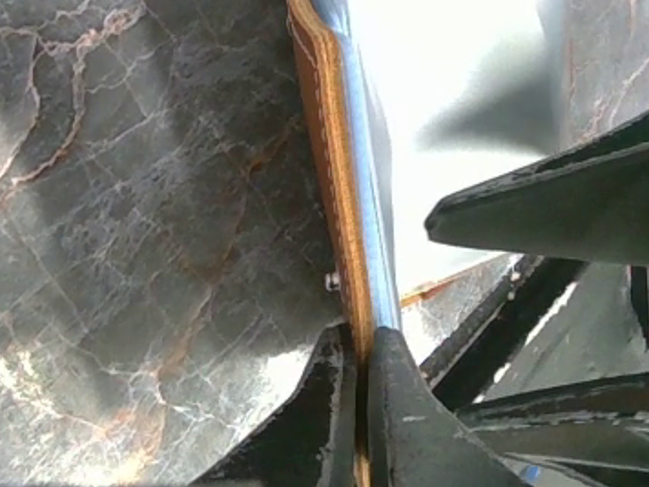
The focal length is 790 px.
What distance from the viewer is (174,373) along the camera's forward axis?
0.178 m

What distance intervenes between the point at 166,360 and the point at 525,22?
0.427 ft

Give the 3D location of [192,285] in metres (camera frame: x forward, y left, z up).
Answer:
(0.177, 0.029, -0.009)

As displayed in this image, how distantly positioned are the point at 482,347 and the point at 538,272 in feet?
0.155

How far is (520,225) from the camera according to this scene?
191 mm

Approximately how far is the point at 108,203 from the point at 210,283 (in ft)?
0.108

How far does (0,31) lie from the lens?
0.137 meters

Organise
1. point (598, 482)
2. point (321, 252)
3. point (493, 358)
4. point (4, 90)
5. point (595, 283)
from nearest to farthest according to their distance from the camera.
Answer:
point (4, 90)
point (598, 482)
point (321, 252)
point (493, 358)
point (595, 283)

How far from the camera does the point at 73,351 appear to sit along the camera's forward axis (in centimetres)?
15.8

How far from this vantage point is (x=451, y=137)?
21.5 centimetres

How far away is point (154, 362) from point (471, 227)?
8.0 centimetres

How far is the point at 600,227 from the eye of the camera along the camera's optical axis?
0.193 m

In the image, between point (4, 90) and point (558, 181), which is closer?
point (4, 90)

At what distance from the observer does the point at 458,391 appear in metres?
0.278

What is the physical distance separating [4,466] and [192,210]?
0.062 meters

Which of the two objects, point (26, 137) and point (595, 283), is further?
point (595, 283)

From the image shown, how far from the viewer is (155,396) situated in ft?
0.575

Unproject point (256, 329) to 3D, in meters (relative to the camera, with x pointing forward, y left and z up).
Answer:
(0.194, 0.016, -0.021)

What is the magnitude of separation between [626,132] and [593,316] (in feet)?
0.612

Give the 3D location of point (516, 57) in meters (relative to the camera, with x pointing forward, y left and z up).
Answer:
(0.217, -0.054, 0.052)

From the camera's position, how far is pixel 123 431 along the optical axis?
170 millimetres

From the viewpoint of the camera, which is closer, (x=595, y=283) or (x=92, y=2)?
(x=92, y=2)

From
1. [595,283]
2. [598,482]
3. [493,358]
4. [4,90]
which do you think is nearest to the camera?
[4,90]
